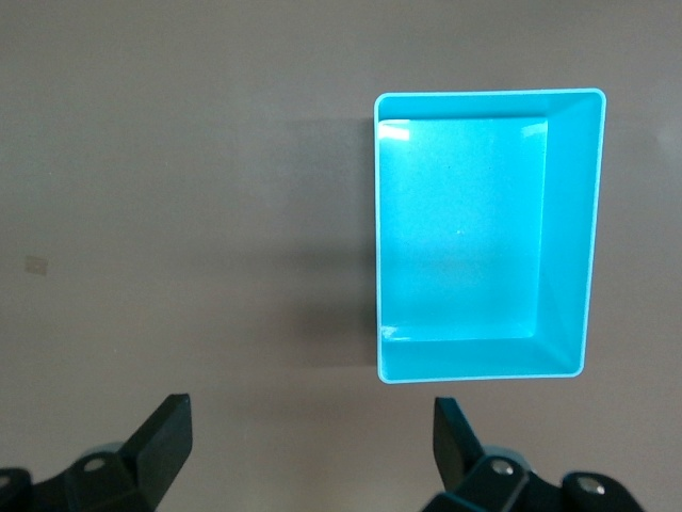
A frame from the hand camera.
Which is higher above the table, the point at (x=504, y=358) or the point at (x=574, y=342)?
the point at (x=574, y=342)
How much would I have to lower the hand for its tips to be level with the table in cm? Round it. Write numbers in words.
thirty-nine centimetres
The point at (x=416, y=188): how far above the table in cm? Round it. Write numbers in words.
zero centimetres
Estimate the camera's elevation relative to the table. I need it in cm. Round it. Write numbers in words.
fifty-four centimetres
